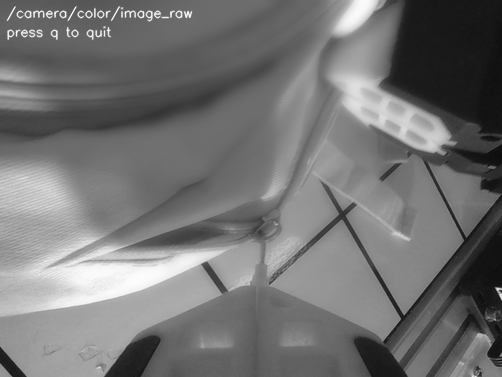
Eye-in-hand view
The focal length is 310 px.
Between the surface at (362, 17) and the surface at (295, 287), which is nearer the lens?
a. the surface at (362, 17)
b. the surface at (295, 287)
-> a
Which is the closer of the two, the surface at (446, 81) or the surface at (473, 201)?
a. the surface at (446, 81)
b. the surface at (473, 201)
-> a
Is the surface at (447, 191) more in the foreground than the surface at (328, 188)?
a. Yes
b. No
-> b
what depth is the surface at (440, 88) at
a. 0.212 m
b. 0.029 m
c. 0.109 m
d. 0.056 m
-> c
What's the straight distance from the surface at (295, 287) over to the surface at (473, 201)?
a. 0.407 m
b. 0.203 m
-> b
